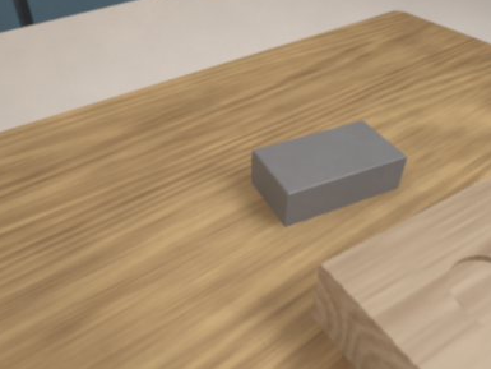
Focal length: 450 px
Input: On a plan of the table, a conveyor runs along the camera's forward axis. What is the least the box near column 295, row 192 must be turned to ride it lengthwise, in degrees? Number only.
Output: 64
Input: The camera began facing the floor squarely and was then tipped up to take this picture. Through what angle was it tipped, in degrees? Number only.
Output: 50
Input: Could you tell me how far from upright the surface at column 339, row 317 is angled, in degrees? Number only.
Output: 0
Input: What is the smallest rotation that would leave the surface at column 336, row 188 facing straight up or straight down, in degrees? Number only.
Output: 90
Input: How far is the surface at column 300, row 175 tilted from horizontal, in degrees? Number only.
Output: 0
